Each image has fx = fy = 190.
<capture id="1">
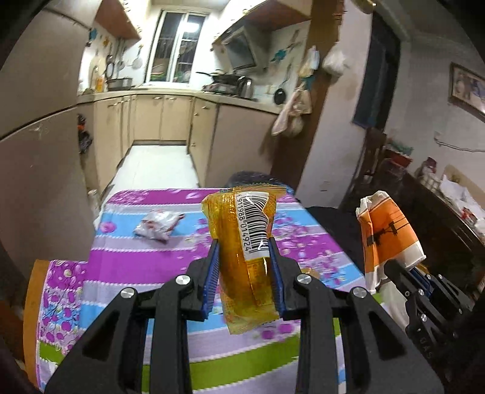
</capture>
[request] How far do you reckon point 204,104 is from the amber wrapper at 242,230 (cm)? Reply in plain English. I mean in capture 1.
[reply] A string stretched from point 204,104 to the amber wrapper at 242,230 would measure 155.6 centimetres.
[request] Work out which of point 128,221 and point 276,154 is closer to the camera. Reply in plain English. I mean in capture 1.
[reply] Depth-wise, of point 128,221 and point 276,154, the nearer is point 128,221.
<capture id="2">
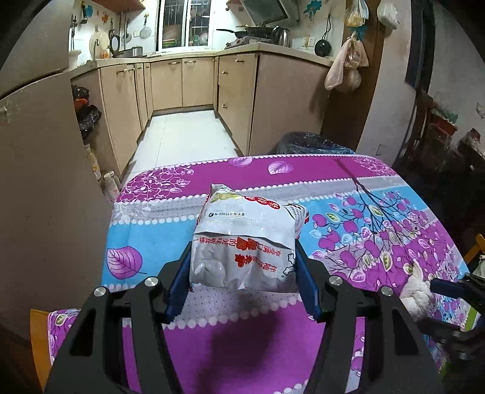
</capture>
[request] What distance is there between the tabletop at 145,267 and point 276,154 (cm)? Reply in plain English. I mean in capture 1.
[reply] In the real scene, the tabletop at 145,267 and point 276,154 are separated by 129.8 centimetres, point to point.
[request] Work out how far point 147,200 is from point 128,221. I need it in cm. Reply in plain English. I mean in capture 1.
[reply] Taking depth into account, point 147,200 and point 128,221 are 9.4 centimetres apart.
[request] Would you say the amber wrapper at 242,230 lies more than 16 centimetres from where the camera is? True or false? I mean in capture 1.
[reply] false
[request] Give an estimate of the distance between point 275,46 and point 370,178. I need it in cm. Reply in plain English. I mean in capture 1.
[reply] In the real scene, point 275,46 and point 370,178 are separated by 163.3 centimetres, point to point.
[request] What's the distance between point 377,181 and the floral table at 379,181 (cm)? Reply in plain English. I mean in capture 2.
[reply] The vector from point 377,181 to the floral table at 379,181 has a length of 0.4 centimetres.
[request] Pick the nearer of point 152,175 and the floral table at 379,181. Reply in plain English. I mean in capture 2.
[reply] Comparing point 152,175 with the floral table at 379,181, the nearer to the camera is point 152,175.
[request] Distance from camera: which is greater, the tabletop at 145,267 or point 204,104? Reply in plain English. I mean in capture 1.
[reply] Of the tabletop at 145,267 and point 204,104, the one farther from the camera is point 204,104.
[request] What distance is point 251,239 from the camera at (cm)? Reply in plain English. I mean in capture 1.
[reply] Point 251,239 has a depth from the camera of 10.6 centimetres.
